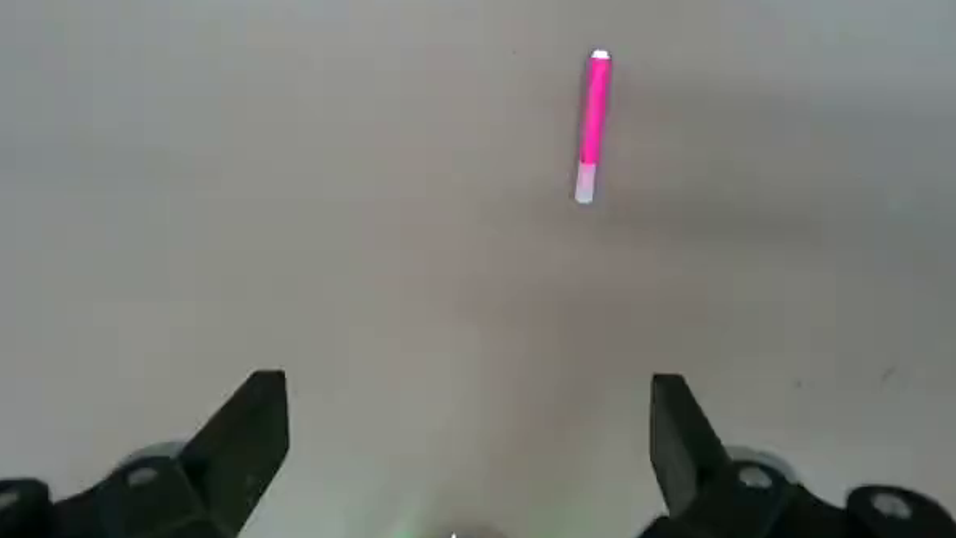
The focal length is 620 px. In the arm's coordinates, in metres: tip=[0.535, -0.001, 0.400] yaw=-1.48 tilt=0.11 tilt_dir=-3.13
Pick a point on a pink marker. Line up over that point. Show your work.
Pink marker: pixel (601, 64)
Spot straight below the gripper: (507, 130)
Gap right in the picture ≈ 0.079 m
Gap up in the picture ≈ 0.058 m
Picture right, in the arm's axes = (cos(yaw), sin(yaw)) = (cos(-1.48), sin(-1.48)) = (0.091, -0.996)
Picture up, in the arm's axes = (-sin(yaw), cos(yaw)) = (0.996, 0.091)
Move = gap right × picture right + gap up × picture up = 0.079 × (0.091, -0.996) + 0.058 × (0.996, 0.091) = (0.065, -0.073) m
Goal = tip + move = (0.535, -0.001) + (0.065, -0.073) = (0.600, -0.074) m
Distance to move = √(0.065² + (-0.073)²) = 0.098 m
Already lined up (within 0.02 m)? 0.098 ≥ 0.02, so no
